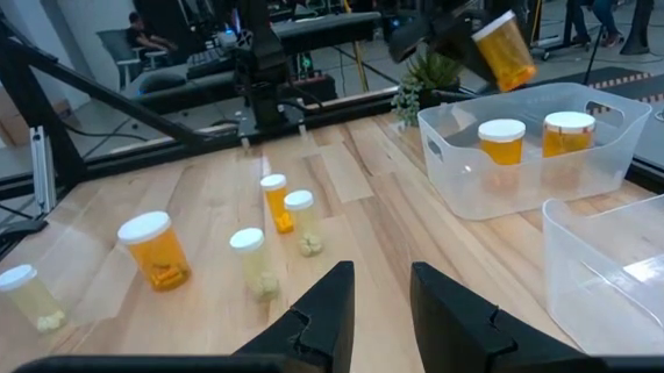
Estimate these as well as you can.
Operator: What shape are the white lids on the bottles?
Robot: The white lids are round.
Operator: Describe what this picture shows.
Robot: A robot workspace with orange and clear pill bottles on a wooden table, while another robot arm holds an orange bottle over a clear plastic bin.
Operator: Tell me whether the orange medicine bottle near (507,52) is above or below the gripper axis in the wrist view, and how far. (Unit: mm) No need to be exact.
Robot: up 72
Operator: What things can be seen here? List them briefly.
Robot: Pill bottles, plastic bins, a wooden table, robot arms, a plant, a chair
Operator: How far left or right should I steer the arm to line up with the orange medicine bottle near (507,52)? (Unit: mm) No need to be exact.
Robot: right 143
